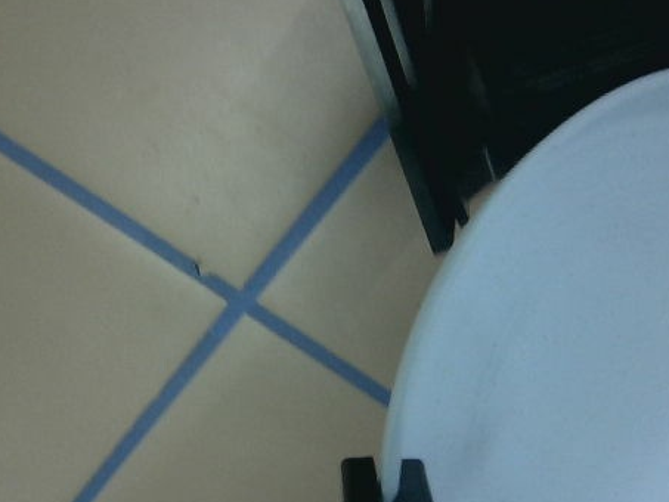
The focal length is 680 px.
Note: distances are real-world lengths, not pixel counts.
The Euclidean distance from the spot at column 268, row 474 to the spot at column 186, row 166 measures 19 cm.
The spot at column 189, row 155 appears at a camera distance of 33 cm.
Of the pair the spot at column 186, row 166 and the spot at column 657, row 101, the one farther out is the spot at column 186, row 166.
